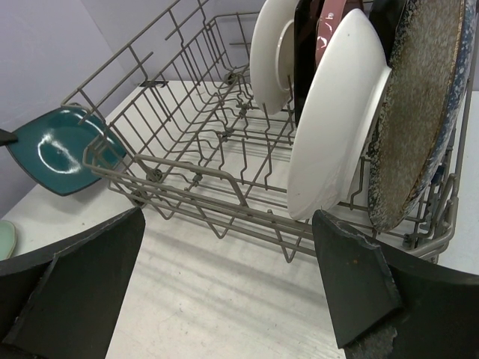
Along the camera's depth axis, the speckled round plate near (x=435, y=37) relative to the dish rack near (x=206, y=158) is closer.
With the speckled round plate near (x=435, y=37) as the reference, the dish rack near (x=206, y=158) lies to the left in the picture.
Left/right direction to push the speckled round plate near (x=435, y=37) to the plain white plate near (x=352, y=76): left.
Along the image's vertical axis, the dish rack near (x=206, y=158) is displaced from the plain white plate near (x=352, y=76) in this direction: down.
Sliding the speckled round plate near (x=435, y=37) over to the dish rack near (x=206, y=158) would move it in the image in this vertical direction: down.
